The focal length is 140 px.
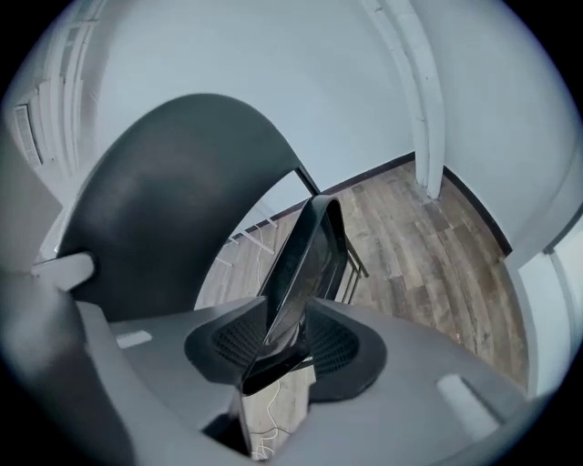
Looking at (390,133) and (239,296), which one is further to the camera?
(239,296)

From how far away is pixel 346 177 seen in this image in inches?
46.11

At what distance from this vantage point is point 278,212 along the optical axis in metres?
1.582

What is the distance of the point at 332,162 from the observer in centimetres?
106.6

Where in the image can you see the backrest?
(154, 208)

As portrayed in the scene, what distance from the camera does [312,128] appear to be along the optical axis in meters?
0.865

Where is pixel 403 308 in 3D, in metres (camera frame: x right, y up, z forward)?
(0.574, -0.400, 0.533)

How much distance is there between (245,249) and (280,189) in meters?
0.890

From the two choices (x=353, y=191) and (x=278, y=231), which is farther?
(x=278, y=231)

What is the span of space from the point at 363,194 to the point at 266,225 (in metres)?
1.158

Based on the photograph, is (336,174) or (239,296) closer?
(336,174)

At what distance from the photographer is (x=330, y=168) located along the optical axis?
3.665 feet

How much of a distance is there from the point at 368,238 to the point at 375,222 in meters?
0.140

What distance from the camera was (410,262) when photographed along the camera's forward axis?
62.8 cm

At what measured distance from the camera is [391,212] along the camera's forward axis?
856mm

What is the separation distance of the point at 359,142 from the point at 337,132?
19.7cm

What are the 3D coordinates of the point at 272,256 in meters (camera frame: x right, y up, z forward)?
(-0.176, -0.252, 1.347)

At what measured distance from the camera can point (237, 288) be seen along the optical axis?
1.398m
